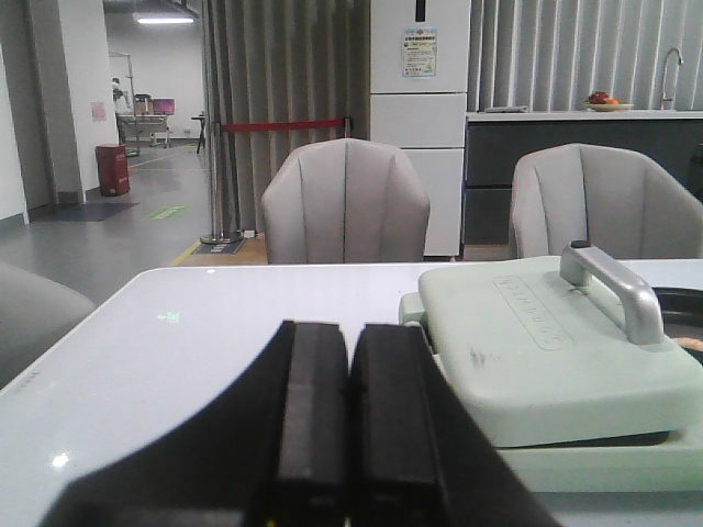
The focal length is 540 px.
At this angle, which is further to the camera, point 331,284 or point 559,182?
point 559,182

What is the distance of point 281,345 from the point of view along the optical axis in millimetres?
104

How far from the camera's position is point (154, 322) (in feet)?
2.38

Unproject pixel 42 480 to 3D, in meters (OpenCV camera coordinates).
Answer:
(-0.240, 0.187, 0.420)

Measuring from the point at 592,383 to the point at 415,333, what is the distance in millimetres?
291

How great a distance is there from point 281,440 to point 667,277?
0.94 meters

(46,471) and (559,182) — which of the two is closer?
(46,471)

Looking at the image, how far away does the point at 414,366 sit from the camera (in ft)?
0.32

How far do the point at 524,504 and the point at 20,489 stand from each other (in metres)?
0.47

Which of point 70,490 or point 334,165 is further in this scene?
point 334,165

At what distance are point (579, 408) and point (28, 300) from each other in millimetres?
665

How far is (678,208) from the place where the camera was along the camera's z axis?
4.340 feet

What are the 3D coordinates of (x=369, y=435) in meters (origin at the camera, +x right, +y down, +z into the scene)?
(0.002, 0.028, 0.078)

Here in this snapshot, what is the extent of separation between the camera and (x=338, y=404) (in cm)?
8.7

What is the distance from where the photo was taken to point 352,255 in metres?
1.70

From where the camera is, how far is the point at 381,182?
1.62 m

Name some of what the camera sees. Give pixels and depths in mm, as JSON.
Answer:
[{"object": "lid", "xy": [549, 351], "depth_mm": 392}]

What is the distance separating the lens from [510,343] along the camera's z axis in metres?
0.41
